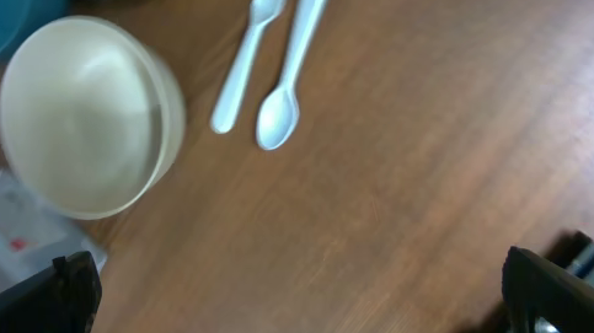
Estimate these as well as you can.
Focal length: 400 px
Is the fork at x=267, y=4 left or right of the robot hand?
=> Left
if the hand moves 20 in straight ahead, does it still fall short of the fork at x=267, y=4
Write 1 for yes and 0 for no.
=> 0
